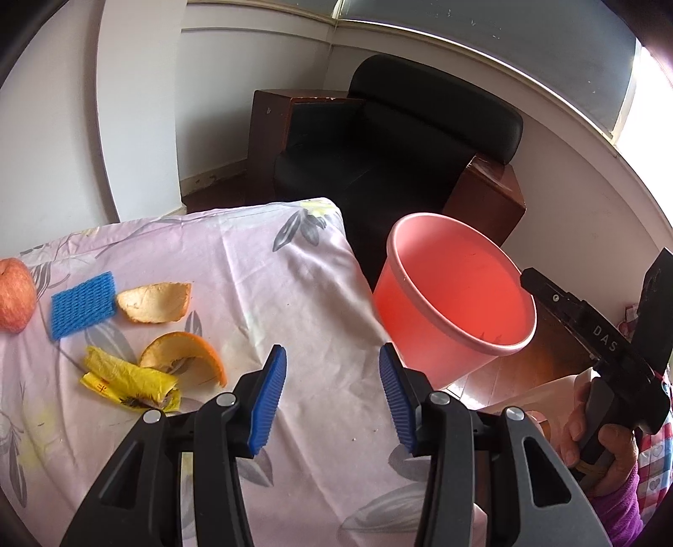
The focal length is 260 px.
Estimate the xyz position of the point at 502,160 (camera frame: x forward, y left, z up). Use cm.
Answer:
(80.3, -68.0, 50.9)

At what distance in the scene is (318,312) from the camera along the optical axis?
242mm

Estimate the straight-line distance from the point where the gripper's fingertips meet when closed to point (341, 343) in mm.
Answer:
96

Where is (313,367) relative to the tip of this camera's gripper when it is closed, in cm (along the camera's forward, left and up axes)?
(7.6, 1.7, -3.3)

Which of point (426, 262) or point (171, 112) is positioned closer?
point (426, 262)

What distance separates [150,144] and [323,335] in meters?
0.865

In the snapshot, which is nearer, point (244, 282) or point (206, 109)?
point (244, 282)

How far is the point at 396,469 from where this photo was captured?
0.518ft

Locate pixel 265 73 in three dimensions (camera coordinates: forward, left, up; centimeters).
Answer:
(93.5, 34.7, 105.6)

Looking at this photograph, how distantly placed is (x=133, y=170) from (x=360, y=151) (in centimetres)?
84.3

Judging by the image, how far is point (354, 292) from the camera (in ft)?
0.829

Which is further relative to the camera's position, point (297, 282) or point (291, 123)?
point (291, 123)

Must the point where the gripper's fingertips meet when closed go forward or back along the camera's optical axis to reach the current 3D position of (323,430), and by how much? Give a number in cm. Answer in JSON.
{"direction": "forward", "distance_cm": 4.4}

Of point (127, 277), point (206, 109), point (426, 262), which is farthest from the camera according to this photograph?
point (206, 109)

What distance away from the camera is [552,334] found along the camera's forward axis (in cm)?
105.3

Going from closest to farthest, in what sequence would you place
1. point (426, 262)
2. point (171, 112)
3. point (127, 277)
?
1. point (127, 277)
2. point (426, 262)
3. point (171, 112)

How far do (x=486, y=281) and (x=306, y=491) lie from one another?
14.64 inches

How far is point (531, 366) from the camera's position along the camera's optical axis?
0.886m

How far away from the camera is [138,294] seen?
190 millimetres

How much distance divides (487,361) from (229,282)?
0.289 meters

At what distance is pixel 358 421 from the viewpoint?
0.183 metres

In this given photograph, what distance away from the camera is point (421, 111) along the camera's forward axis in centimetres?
87.5

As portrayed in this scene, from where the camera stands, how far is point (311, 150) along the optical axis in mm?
821

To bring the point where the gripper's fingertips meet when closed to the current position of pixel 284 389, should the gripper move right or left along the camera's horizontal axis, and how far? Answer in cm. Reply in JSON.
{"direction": "left", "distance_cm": 3.9}

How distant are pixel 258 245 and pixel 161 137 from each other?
74.6cm

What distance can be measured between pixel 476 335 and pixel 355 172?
0.626 m

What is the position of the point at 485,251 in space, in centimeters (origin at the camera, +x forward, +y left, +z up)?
(35.4, -23.4, 5.3)
